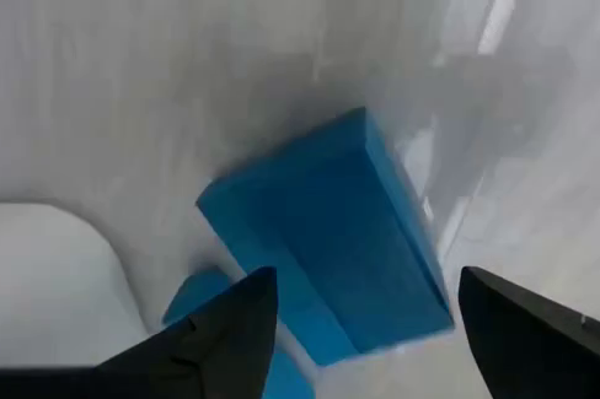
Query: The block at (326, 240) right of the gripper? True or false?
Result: False
